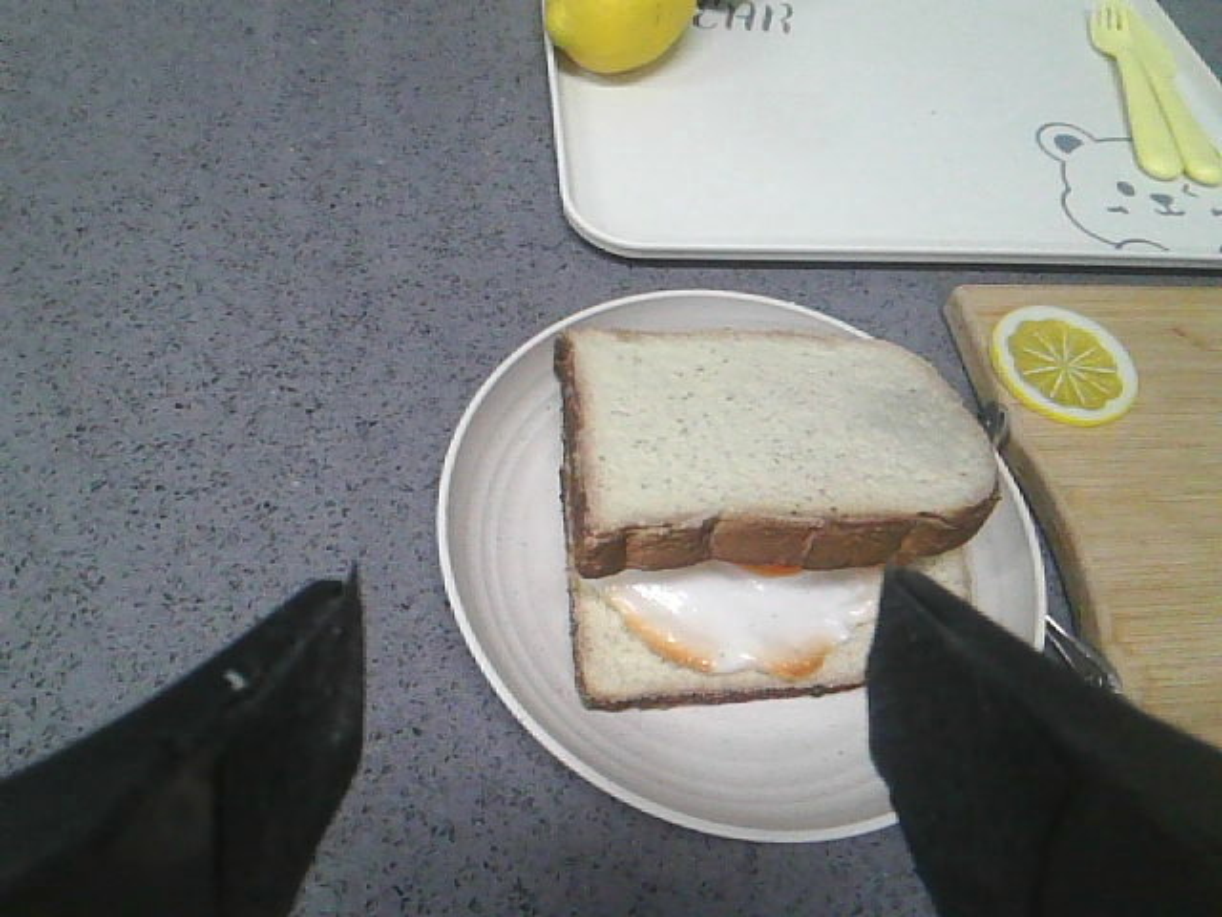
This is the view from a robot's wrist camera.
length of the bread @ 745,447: 143mm
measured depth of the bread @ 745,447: 299mm
